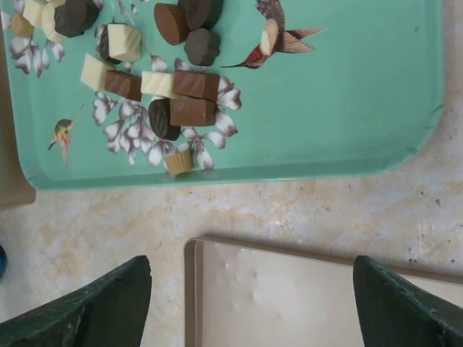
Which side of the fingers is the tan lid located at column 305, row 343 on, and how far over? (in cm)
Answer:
Right by 3.6 cm
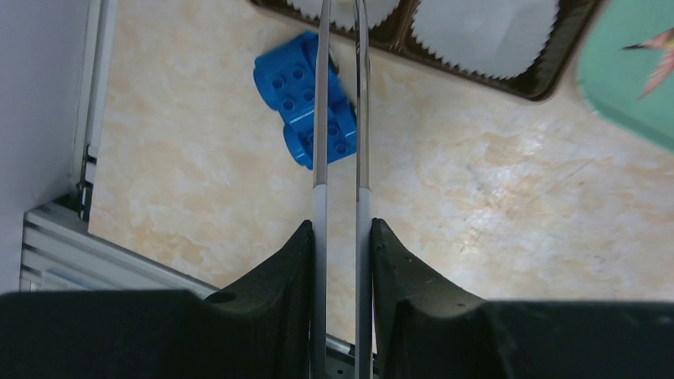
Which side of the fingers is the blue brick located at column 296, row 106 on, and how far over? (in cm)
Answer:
Left by 3.4 cm
